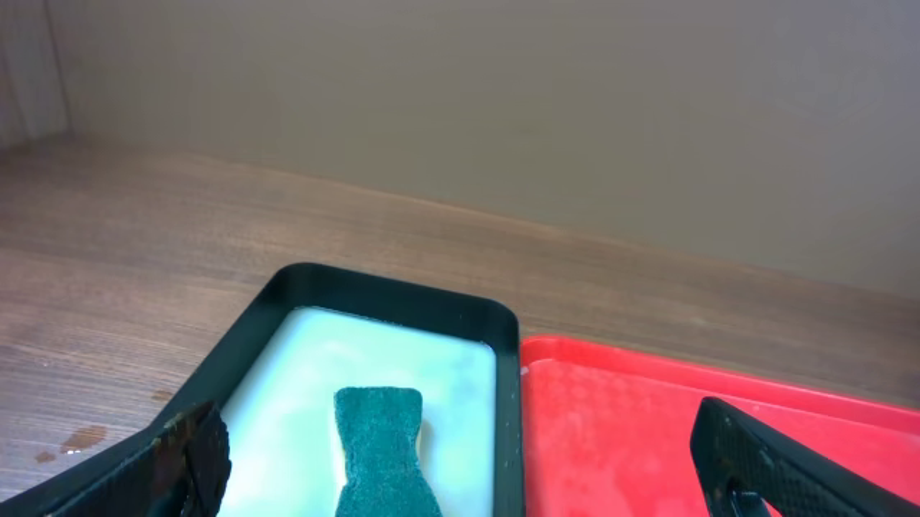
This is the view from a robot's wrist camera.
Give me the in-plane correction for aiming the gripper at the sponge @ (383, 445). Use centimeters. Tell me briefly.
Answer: 4.1 cm left and 12.8 cm down, then it's aligned.
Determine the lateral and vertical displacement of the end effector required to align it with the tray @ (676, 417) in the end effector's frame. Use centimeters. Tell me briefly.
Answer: Move the gripper 16.4 cm right and 19.0 cm down.
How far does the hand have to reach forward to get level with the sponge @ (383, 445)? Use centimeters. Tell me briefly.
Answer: 11.0 cm along the approach axis.
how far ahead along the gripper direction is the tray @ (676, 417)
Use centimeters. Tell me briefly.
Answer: 19.3 cm ahead.
